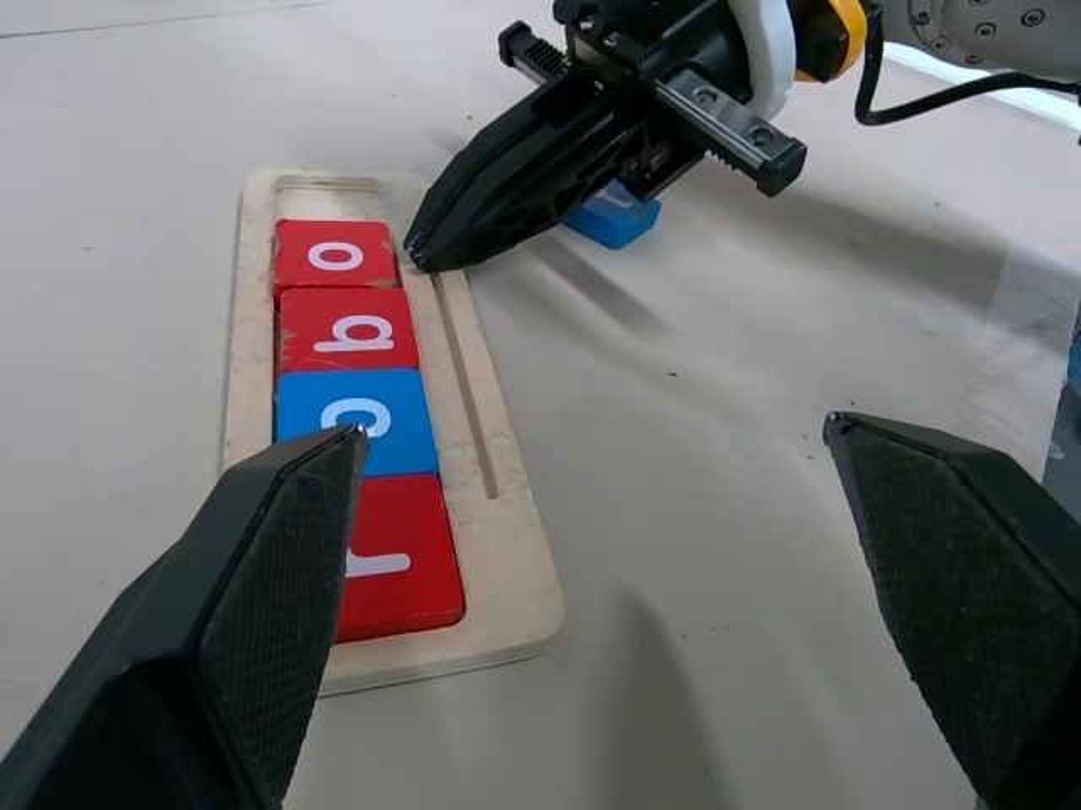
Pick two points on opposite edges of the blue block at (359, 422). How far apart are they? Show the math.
True size ≈ 3.1 cm
Opposite edges: (277, 422), (429, 422)
Apparent size = 429 - 277 = 152 px
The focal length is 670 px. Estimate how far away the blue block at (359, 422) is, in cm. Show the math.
Depth = focal length · true size / apparent size = 670 · 3.1 / 152 = 13.7 cm
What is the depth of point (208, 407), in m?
0.148
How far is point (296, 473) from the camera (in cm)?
7.9
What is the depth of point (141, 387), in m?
0.147
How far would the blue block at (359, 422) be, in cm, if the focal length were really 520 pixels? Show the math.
Depth = focal length · true size / apparent size = 520 · 3.1 / 152 = 10.6 cm
